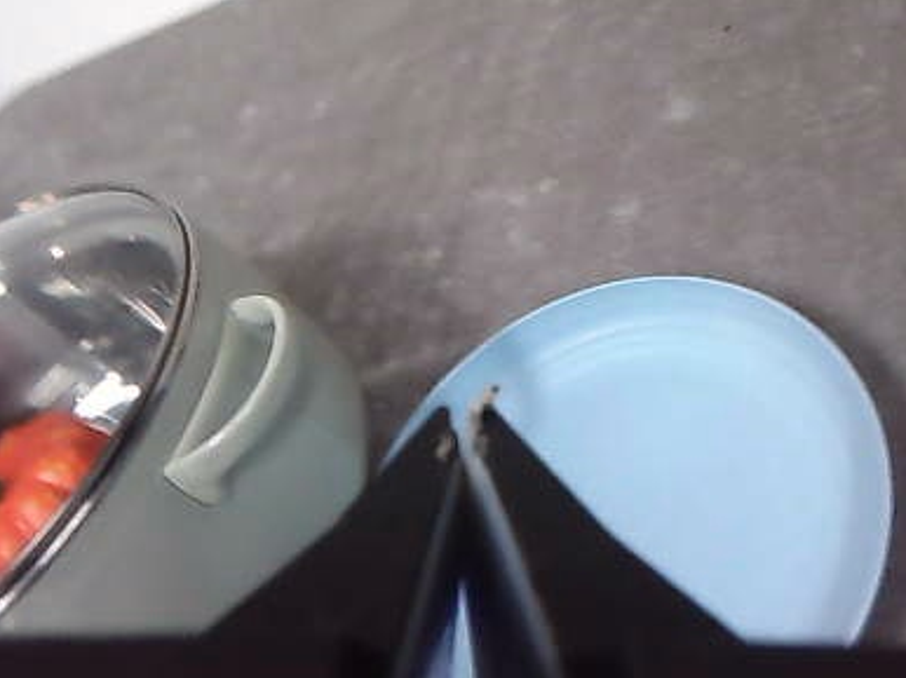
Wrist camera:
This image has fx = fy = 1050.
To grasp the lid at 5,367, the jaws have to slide left.
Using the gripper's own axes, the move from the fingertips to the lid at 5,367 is 215 mm left, 169 mm down and 328 mm forward.
